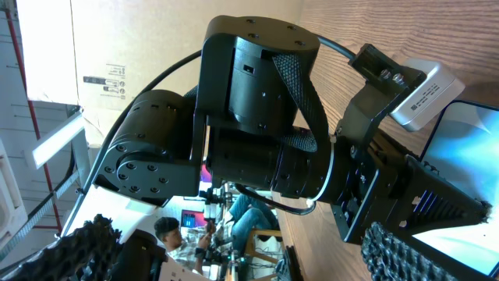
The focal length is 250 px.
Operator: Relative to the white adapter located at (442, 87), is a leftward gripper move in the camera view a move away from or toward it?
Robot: Away from
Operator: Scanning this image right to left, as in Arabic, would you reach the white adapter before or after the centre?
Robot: Before
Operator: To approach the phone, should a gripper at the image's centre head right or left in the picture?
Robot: Right
